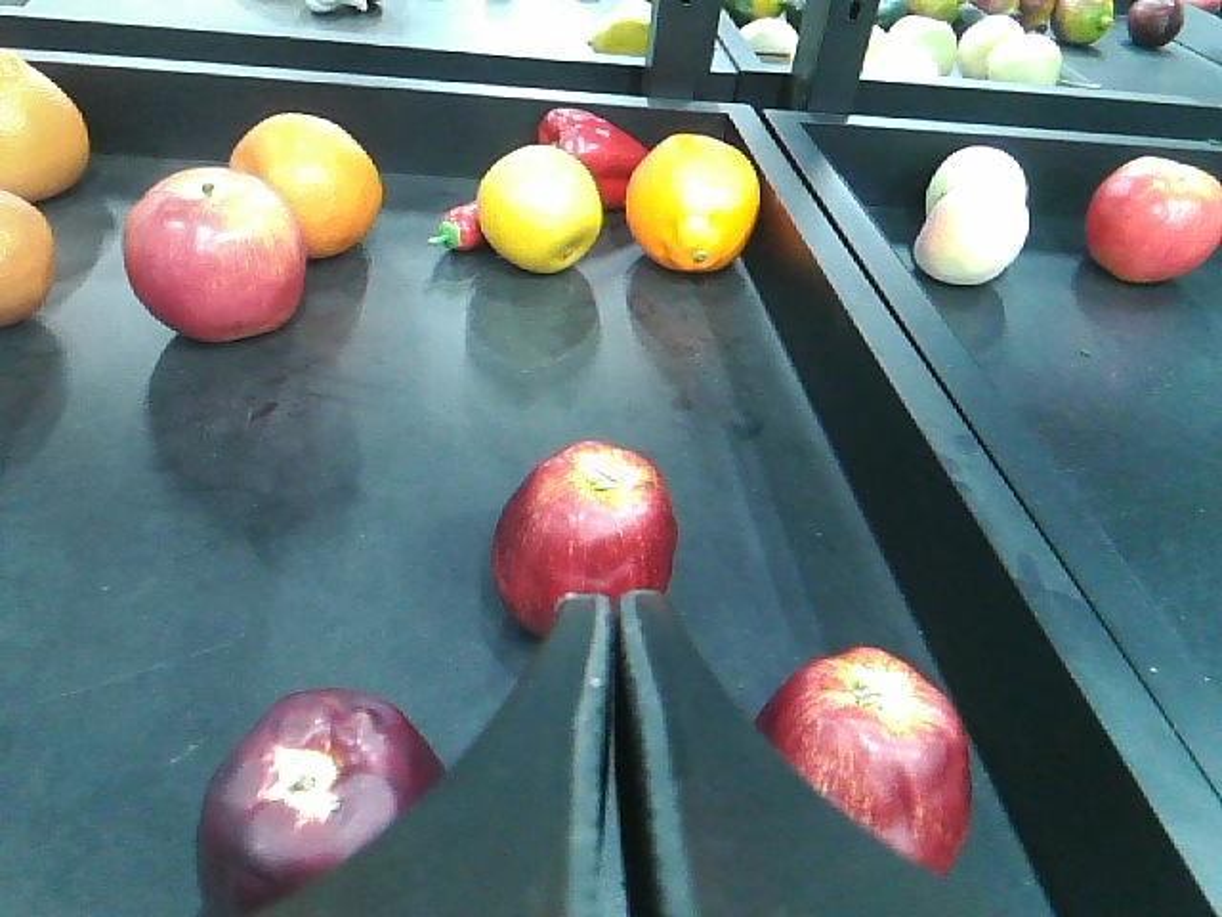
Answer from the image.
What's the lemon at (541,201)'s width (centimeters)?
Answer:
8.4
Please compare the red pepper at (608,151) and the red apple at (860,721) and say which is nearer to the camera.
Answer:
red apple
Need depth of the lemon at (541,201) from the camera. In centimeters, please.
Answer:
61.4
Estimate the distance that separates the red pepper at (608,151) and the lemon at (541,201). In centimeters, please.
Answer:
13.4
